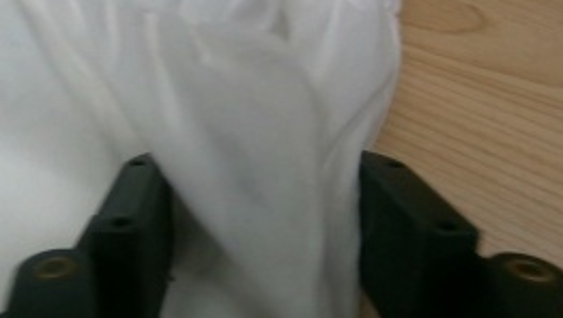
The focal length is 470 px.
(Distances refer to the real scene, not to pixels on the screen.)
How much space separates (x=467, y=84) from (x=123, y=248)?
10.6 centimetres

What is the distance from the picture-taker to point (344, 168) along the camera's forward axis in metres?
0.100

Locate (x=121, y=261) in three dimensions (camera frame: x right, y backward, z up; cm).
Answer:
(-2.5, -6.9, -1.6)

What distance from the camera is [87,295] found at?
0.191 feet

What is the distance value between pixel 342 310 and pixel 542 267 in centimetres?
3.4

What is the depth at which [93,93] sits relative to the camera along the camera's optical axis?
11.4cm

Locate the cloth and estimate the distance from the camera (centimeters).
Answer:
(273, 179), 9.5 centimeters

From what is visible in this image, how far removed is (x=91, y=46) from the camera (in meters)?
0.119

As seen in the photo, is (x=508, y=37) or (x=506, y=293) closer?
(x=506, y=293)

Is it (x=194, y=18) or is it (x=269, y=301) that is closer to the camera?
(x=269, y=301)

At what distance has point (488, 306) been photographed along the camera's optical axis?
0.068 metres

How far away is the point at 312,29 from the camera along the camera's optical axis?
0.410 ft

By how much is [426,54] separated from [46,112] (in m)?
0.107

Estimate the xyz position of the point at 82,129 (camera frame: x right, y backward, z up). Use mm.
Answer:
(-51, -114, 8)

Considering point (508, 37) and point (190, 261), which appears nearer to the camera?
point (190, 261)

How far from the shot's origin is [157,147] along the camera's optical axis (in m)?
0.096

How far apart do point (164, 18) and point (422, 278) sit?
0.093 metres

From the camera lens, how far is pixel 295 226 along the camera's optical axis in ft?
0.301
